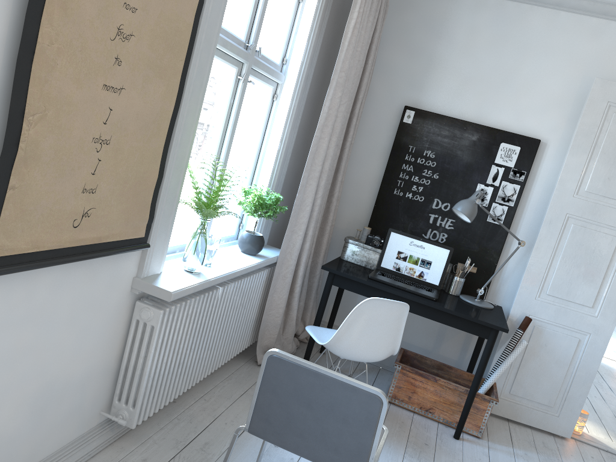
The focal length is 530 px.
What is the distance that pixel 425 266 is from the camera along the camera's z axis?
3.55 meters

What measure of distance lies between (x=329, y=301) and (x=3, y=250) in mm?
2930

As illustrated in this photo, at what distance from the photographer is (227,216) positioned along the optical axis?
316cm

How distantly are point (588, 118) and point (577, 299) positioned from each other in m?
1.18

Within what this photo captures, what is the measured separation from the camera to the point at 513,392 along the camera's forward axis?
3689 mm

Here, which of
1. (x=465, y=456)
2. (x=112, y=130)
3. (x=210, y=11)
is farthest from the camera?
(x=465, y=456)

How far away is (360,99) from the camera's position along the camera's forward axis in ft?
12.0

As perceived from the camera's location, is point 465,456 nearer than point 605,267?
Yes

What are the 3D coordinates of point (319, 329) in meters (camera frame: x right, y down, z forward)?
(0.07, 0.52, 3.13)

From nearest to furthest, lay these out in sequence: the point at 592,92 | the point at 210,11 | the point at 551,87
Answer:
the point at 210,11 < the point at 592,92 < the point at 551,87

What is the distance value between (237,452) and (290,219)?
1.36m

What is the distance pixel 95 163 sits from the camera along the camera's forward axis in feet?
5.46

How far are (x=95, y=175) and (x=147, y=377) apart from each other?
95 centimetres

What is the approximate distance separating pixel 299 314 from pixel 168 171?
1.90m

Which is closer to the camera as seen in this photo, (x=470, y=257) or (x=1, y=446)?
(x=1, y=446)

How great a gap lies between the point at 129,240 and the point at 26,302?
444 mm

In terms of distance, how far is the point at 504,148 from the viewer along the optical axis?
365 centimetres

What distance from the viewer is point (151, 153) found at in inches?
76.2

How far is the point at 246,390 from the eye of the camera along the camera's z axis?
310cm

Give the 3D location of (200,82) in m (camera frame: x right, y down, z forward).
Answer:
(-0.43, -0.63, 2.13)

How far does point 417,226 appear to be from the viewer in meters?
3.86

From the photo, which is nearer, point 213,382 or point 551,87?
point 213,382

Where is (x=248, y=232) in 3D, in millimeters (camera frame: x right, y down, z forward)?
(-356, -49, 3175)
